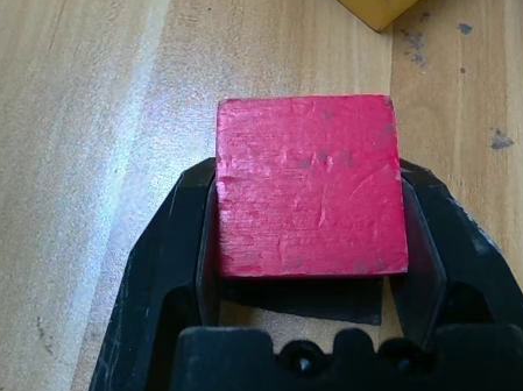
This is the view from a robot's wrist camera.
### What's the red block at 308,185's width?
0.043 meters

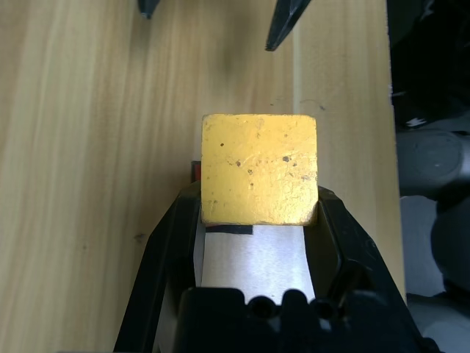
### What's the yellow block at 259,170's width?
0.042 meters

